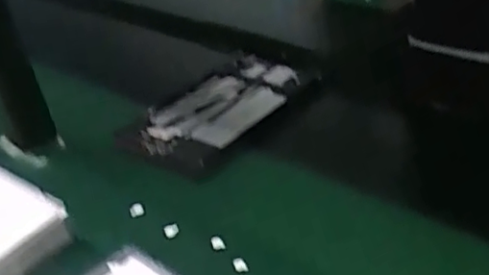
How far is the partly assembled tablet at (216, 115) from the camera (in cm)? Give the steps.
Edge pixels: (115, 140), (318, 74)
True span ≈ 27.1 cm
Span in the image = √((318 - 115)² + (140 - 74)²) = 213 px
Focal length ≈ 620 px
Depth = focal length × true span / span in the image = 620 × 27.1 / 213 = 78.9 cm
